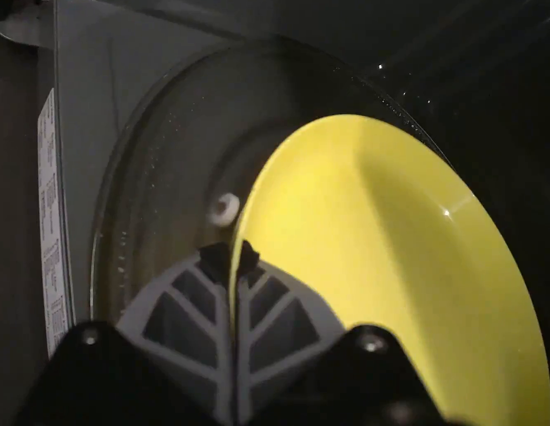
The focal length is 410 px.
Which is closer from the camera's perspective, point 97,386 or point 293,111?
point 97,386

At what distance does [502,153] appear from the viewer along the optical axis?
34.2 centimetres

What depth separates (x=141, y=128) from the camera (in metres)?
0.160

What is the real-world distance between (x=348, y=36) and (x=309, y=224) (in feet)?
0.584

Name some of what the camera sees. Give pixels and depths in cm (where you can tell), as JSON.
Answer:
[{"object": "yellow plate", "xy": [392, 259], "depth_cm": 20.7}, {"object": "glass turntable", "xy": [162, 146]}]

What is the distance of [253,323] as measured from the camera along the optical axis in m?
0.096

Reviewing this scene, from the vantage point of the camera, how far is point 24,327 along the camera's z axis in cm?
15.6

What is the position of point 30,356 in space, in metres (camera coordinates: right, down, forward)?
(-0.098, 0.061, 0.154)

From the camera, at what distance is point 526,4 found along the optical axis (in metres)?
0.290

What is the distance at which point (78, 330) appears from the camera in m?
0.078

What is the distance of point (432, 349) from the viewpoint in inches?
7.94

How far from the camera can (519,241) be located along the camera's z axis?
339 mm

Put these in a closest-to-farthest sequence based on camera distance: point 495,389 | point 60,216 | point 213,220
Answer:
1. point 60,216
2. point 213,220
3. point 495,389

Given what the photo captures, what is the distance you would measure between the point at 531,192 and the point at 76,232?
34.3 cm

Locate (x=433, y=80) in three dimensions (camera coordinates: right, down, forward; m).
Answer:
(0.146, -0.118, 0.357)

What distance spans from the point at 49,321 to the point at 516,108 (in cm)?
36.7

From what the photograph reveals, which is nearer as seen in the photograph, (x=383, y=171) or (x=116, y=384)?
(x=116, y=384)

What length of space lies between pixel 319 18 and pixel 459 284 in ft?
0.613
